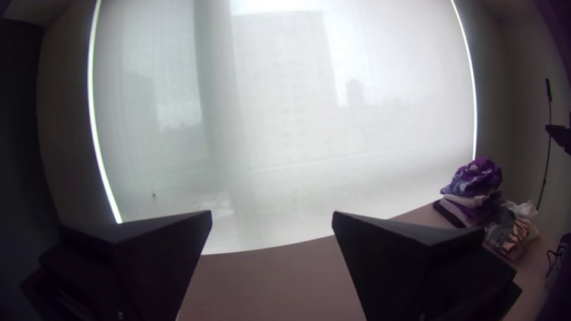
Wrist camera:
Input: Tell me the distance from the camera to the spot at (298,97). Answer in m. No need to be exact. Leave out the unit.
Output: 0.62
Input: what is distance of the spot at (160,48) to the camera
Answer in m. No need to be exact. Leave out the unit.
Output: 0.54
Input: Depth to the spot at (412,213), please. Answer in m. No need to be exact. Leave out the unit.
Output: 0.61
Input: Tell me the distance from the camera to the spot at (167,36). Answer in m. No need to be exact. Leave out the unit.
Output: 0.53
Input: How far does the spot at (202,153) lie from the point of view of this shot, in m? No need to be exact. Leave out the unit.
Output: 0.63
